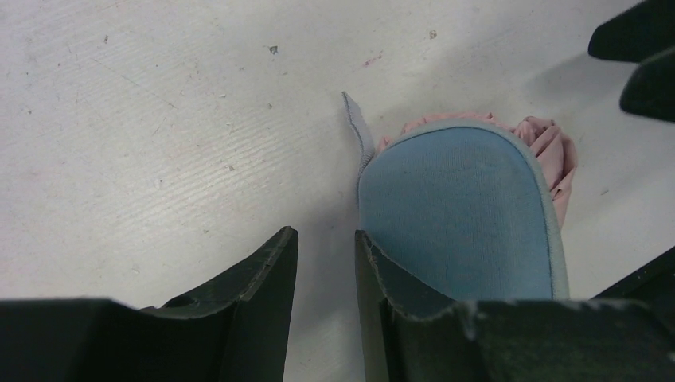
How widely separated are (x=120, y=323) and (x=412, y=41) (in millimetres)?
206

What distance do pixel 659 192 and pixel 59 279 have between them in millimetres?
363

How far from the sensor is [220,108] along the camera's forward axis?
0.606 ft

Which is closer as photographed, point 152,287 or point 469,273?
point 469,273

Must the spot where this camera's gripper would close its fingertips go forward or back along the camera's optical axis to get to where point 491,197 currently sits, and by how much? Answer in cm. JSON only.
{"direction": "back", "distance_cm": 3.0}

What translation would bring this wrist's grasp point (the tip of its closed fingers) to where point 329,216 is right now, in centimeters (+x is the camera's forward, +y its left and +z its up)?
(4.4, -0.2, 0.5)

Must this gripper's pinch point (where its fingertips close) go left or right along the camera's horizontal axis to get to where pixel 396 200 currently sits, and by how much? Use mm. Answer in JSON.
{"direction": "right", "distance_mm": 30}

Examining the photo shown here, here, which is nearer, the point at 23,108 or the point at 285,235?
the point at 285,235

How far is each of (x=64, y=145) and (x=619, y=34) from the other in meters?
0.27

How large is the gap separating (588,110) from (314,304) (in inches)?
8.29

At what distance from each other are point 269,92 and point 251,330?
0.14 meters

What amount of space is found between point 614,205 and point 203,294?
0.26 metres

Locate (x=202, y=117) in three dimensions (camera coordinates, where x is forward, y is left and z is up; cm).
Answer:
(18.3, 7.1, 4.2)

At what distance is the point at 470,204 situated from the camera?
0.12 m

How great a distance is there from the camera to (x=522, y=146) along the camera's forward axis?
12.1 centimetres

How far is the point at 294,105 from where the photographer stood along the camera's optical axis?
191 millimetres

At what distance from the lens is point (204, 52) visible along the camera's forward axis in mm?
184

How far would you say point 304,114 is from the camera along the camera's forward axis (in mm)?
192

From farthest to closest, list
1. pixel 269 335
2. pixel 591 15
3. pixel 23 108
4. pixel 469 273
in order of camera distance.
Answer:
pixel 591 15, pixel 23 108, pixel 469 273, pixel 269 335

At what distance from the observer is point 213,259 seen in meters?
0.18

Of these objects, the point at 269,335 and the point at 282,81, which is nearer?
the point at 269,335

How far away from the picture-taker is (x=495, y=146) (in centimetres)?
12.2

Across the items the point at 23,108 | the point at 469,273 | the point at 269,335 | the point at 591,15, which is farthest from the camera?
the point at 591,15

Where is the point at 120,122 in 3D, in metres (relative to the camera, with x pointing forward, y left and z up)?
(0.177, 0.112, 0.038)

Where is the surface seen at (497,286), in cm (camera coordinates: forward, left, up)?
(11.7, -5.6, -3.1)

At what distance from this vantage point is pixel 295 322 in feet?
0.63

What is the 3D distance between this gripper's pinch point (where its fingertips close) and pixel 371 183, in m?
0.03
